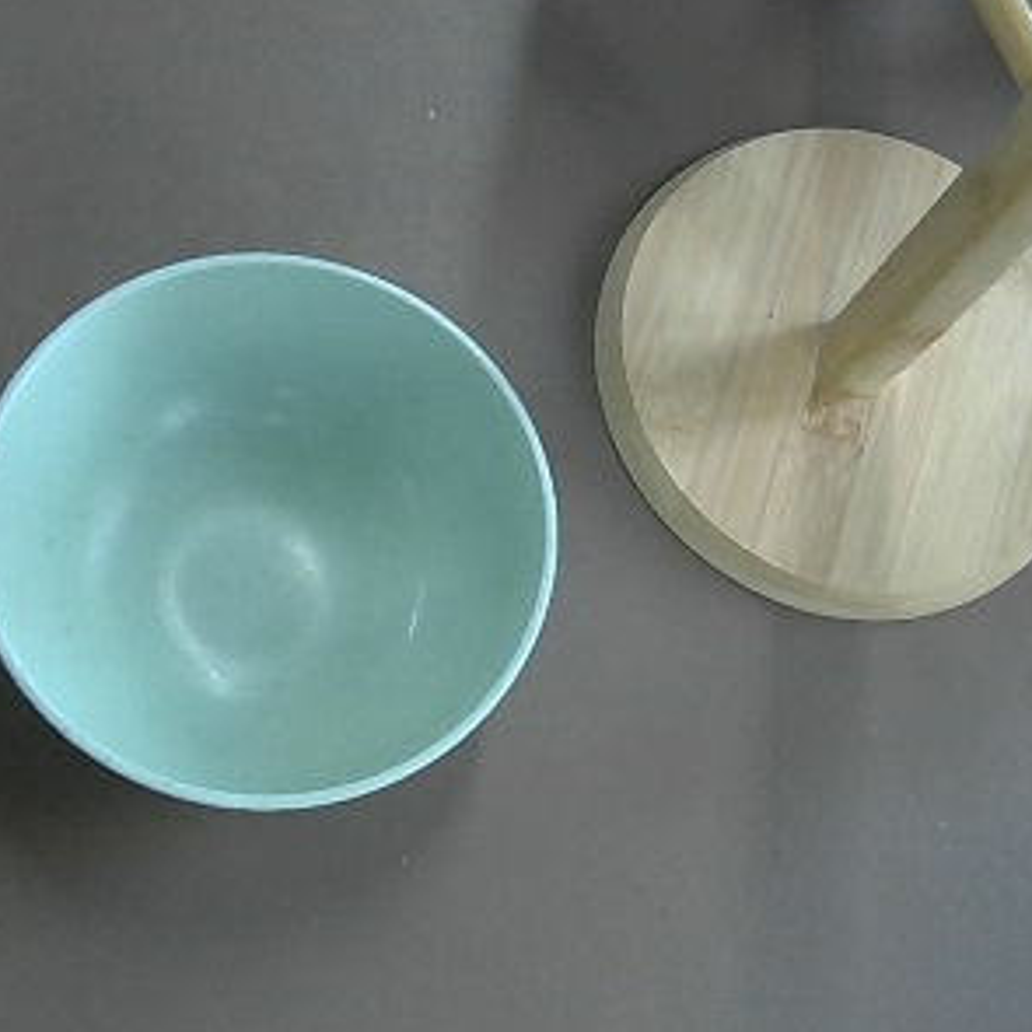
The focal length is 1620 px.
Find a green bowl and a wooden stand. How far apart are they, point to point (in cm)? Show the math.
Green bowl: pixel (264, 502), depth ≈ 41.6 cm
Wooden stand: pixel (841, 327), depth ≈ 44.3 cm
Offset across the image ≈ 16.2 cm
Depth offset = 44.3 − 41.6 = 2.7 cm
Distance = √(offset across the image² + depth offset²) = √(16.2² + 2.7²) = 16.4 cm
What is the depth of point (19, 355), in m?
0.431
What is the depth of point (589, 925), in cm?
41.4
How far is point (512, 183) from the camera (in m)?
0.471
